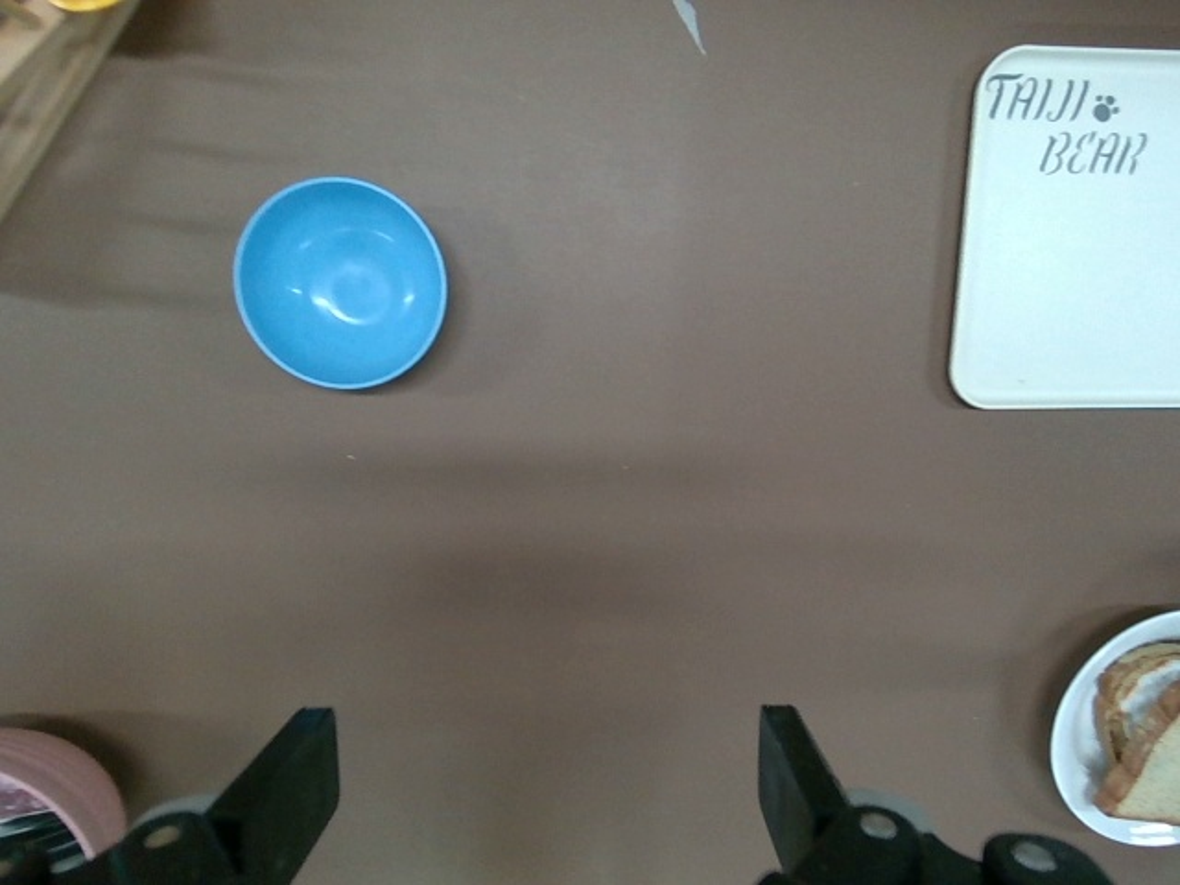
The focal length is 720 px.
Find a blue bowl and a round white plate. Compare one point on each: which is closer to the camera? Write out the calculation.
Blue bowl: at (338, 266), depth ~ 49.8 cm
Round white plate: at (1075, 751), depth ~ 62.5 cm
Compare the depths: 49.8 < 62.5
Closer: blue bowl
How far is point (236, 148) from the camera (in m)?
0.490
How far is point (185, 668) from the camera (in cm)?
55.5
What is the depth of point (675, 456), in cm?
55.7
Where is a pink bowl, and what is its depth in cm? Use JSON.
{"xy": [47, 766], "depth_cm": 50.3}
